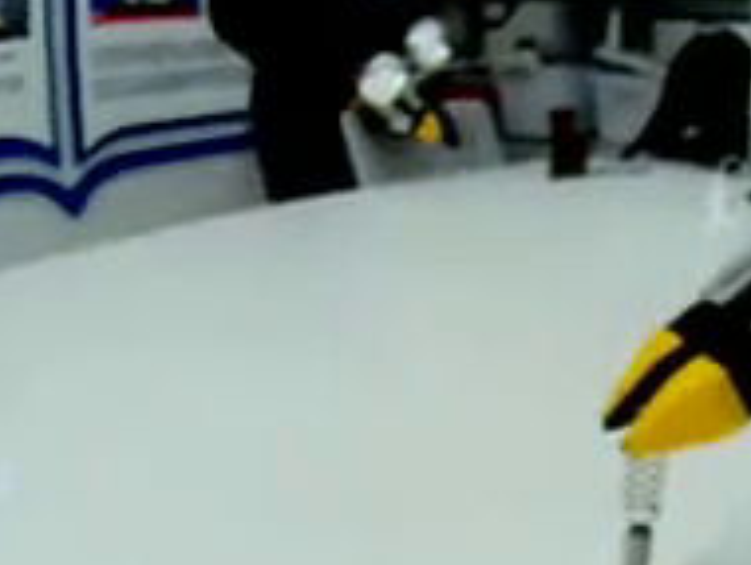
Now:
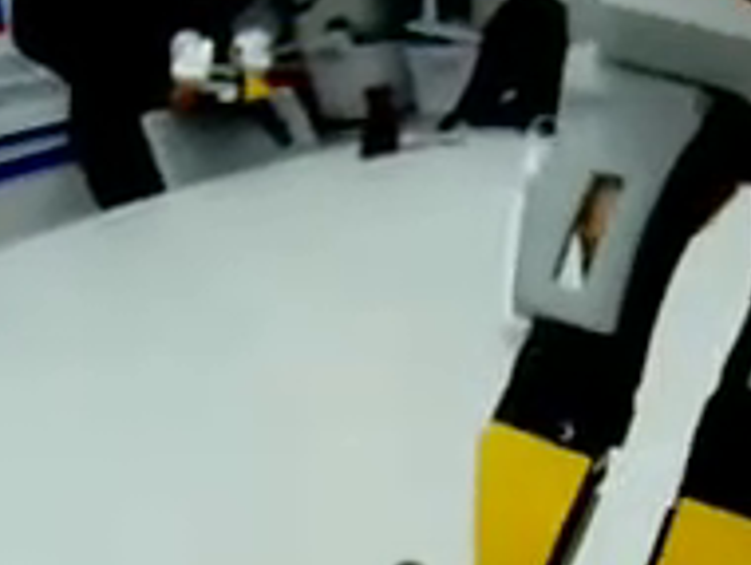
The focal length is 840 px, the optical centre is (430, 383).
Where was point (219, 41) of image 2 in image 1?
[402, 47]
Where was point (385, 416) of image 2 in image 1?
[585, 417]
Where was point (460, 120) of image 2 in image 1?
[642, 150]
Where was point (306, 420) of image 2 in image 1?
[512, 412]
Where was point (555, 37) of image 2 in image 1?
[740, 78]
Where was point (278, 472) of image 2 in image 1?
[488, 454]
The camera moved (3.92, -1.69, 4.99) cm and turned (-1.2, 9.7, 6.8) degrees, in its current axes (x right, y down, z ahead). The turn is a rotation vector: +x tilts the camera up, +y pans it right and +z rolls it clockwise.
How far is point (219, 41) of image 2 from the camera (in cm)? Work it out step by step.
Same point in image 1: (402, 47)
Lens distortion: too large to triangulate
Depth ~ 141.7 cm
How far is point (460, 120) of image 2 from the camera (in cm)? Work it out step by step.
Same point in image 1: (642, 150)
Lens distortion: too large to triangulate
Depth ~ 232.5 cm
